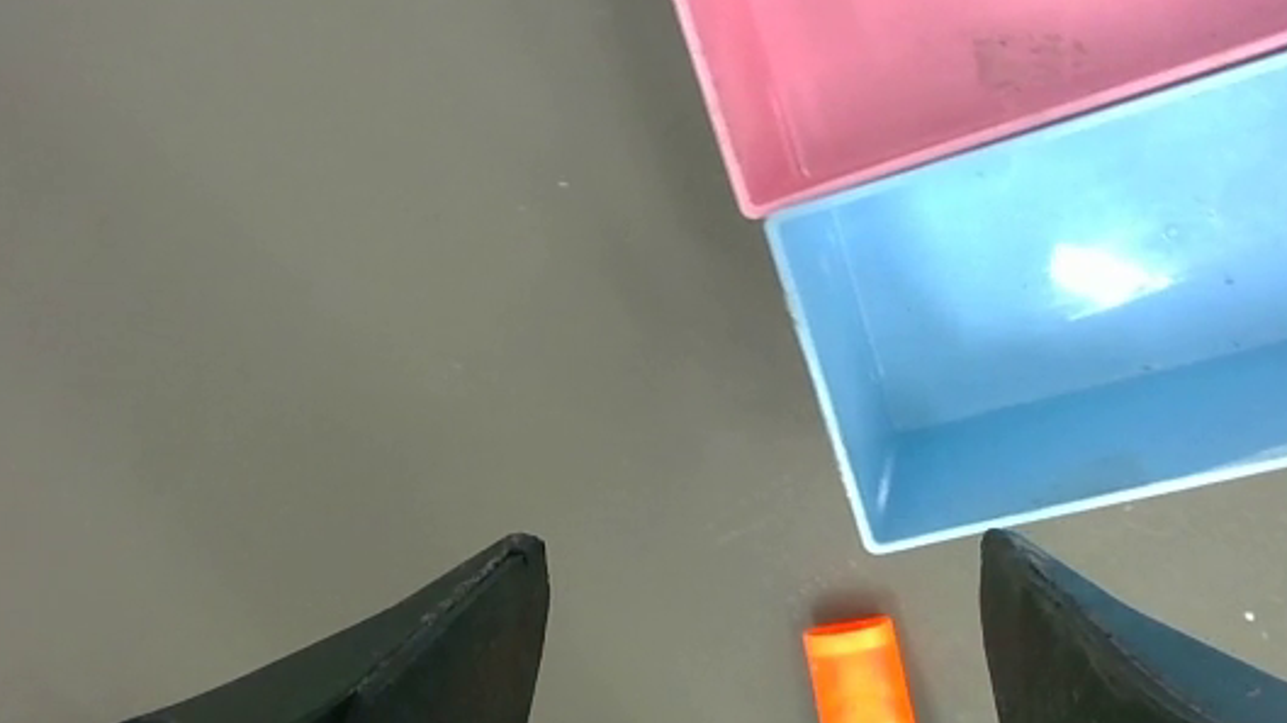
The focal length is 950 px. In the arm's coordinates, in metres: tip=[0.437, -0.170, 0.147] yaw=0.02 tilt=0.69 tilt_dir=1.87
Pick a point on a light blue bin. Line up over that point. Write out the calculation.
Light blue bin: pixel (1239, 273)
Where the gripper would land: (862, 411)
Gap right in the picture ~ 0.094 m
Gap up in the picture ~ 0.038 m
Picture right, in the arm's axes = (cos(yaw), sin(yaw)) = (cos(0.02), sin(0.02)) = (1.000, 0.020)
Picture up, in the arm's axes = (-sin(yaw), cos(yaw)) = (-0.020, 1.000)
Move = gap right * picture right + gap up * picture up = 0.094 * (1.000, 0.020) + 0.038 * (-0.020, 1.000) = (0.093, 0.040) m
Goal = tip + move = (0.437, -0.170) + (0.093, 0.040) = (0.530, -0.130) m
Distance to move = sqrt(0.093**2 + 0.040**2) = 0.101 m
Already lined up (within 0.02 m)? 0.101 >= 0.02, so no
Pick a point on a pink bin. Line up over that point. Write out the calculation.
Pink bin: pixel (894, 8)
Where the gripper would land: (862, 411)
Gap right in the picture ~ 0.008 m
Gap up in the picture ~ 0.103 m
Picture right, in the arm's axes = (cos(yaw), sin(yaw)) = (cos(0.02), sin(0.02)) = (1.000, 0.020)
Picture up, in the arm's axes = (-sin(yaw), cos(yaw)) = (-0.020, 1.000)
Move = gap right * picture right + gap up * picture up = 0.008 * (1.000, 0.020) + 0.103 * (-0.020, 1.000) = (0.006, 0.103) m
Goal = tip + move = (0.437, -0.170) + (0.006, 0.103) = (0.443, -0.067) m
Distance to move = sqrt(0.006**2 + 0.103**2) = 0.103 m
Already lined up (within 0.02 m)? 0.103 >= 0.02, so no
